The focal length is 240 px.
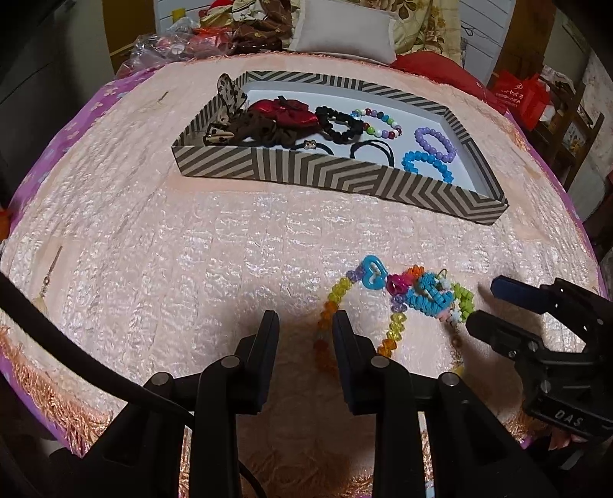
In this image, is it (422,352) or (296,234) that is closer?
(422,352)

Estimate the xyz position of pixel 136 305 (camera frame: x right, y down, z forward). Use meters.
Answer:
(-0.122, 0.035, 0.134)

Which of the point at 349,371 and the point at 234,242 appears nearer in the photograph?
the point at 349,371

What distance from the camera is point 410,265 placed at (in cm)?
16.8

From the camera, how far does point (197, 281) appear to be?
149 millimetres

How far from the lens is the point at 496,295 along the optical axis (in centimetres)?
14.1

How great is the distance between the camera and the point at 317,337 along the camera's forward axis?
0.451 feet

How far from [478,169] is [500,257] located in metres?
0.11

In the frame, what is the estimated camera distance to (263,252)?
16.3 centimetres

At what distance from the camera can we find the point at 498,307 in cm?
15.4

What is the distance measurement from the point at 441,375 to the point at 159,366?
0.502 ft

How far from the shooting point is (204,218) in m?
0.17

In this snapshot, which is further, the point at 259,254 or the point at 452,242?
the point at 452,242

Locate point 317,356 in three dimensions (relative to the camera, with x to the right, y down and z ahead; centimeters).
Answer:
(0.6, 5.9, 13.2)

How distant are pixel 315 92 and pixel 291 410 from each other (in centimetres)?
39.0

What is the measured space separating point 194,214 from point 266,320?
11.8cm

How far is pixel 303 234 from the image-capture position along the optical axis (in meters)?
0.17

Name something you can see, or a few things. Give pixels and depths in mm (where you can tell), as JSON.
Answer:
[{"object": "white pillow", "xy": [345, 32]}, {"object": "thin hairpin", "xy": [52, 268]}, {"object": "rainbow bead bracelet", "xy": [333, 302]}, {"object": "striped box", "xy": [290, 168], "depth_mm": 179}, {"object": "blue heart", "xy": [373, 272], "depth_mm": 156}]
